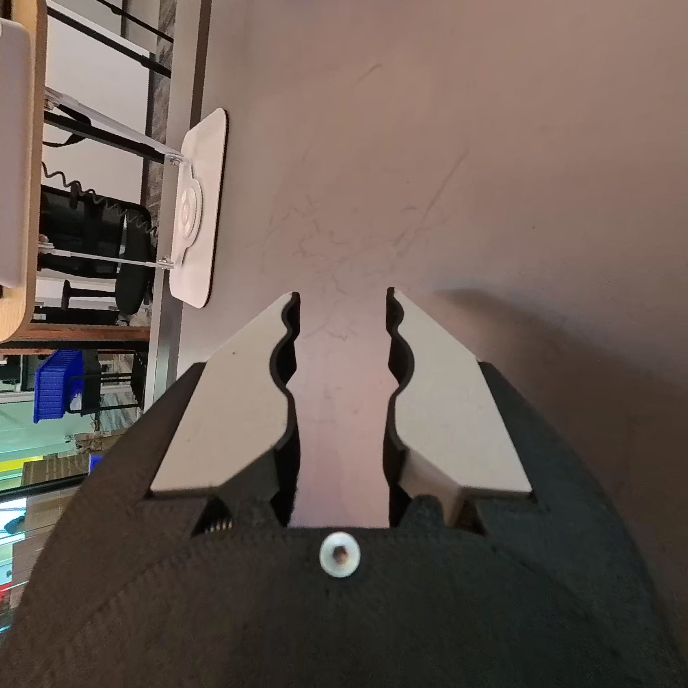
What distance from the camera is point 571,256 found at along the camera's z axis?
114 mm

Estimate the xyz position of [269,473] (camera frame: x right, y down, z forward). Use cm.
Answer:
(-1.6, 2.7, 7.1)

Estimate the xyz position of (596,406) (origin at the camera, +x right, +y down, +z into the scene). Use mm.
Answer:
(84, 20, 110)

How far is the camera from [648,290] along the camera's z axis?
10.0cm

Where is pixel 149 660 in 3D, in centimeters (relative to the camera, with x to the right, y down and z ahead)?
(-2.4, 3.8, 4.2)

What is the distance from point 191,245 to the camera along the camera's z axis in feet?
1.340

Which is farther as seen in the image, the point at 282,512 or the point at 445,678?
the point at 282,512

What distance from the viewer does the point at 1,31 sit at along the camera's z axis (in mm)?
240

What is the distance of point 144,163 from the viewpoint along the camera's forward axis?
3835 mm

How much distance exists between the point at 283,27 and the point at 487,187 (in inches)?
10.09

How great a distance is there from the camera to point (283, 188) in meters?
0.257

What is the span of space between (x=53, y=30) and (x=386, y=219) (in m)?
5.031

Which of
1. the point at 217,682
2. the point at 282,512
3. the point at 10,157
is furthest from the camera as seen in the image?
the point at 10,157

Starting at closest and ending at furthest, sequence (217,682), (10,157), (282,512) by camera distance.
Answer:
(217,682) < (282,512) < (10,157)

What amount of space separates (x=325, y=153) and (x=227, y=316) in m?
0.191

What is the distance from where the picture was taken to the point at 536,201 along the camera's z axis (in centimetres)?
12.2

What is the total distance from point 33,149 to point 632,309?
1.416 ft

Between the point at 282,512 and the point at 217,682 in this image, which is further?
the point at 282,512

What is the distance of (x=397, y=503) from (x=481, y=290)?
0.114 meters

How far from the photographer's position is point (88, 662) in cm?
4.2

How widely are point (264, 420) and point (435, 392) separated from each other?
0.140ft

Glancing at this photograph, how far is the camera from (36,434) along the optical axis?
378.1 cm

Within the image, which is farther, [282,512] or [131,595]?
[282,512]
